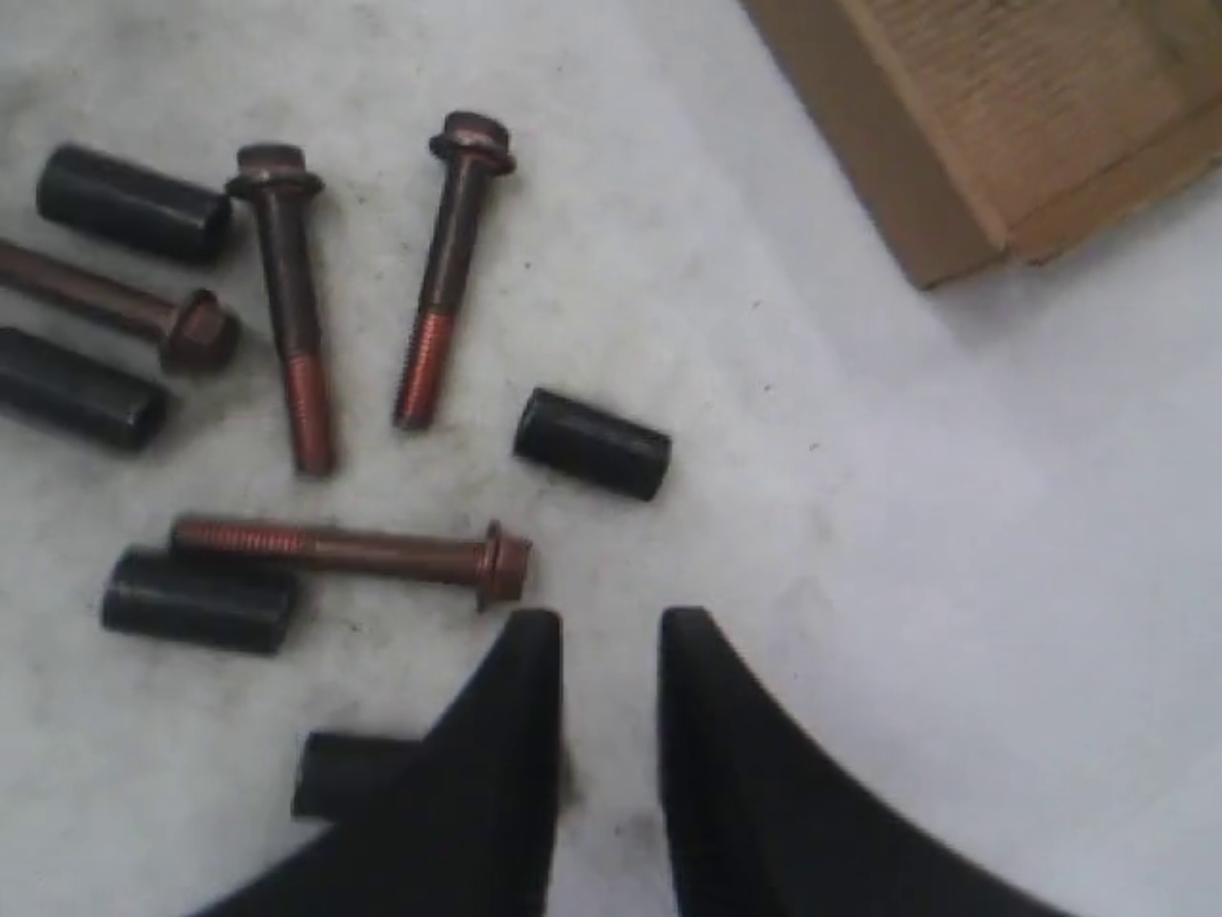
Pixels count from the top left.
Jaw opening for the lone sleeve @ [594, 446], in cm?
About 1.7 cm across.
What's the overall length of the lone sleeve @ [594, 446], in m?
0.035 m, roughly.
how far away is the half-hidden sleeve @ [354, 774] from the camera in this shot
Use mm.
I'd say 190 mm.
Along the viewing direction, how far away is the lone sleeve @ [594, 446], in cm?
Roughly 20.7 cm from the viewpoint.
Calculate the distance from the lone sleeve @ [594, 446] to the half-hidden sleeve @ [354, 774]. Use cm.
My estimate is 8.3 cm.
